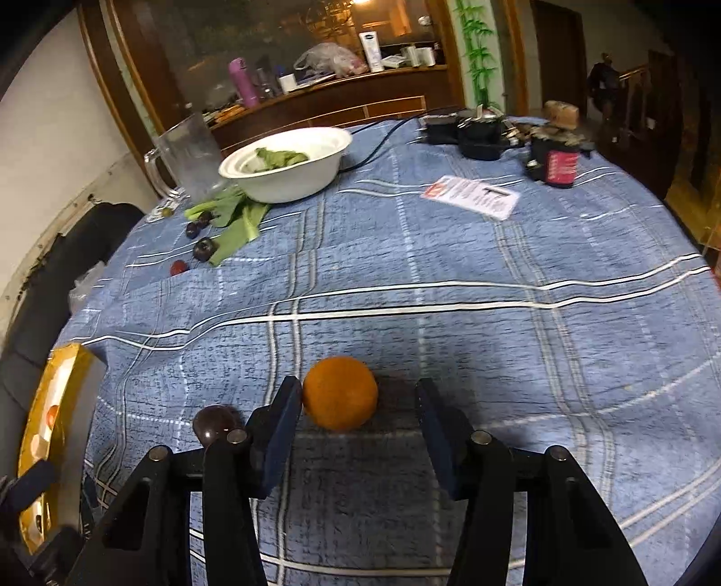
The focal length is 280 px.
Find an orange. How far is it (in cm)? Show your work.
Pixel: (340, 393)
Opposite edges: (340, 356), (340, 432)
Apparent size = 432 − 356 = 76 px
True size ≈ 3.3 cm
Depth = focal length × true size ÷ apparent size = 280 × 3.3 ÷ 76 = 12.2 cm
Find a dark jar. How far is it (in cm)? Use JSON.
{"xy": [559, 164], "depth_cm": 18.9}
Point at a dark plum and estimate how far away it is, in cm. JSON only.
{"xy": [216, 424], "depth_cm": 12.4}
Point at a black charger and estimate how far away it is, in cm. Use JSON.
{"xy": [473, 131], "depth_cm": 23.9}
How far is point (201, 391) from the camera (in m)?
0.158
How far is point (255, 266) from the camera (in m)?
0.221
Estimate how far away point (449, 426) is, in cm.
7.9
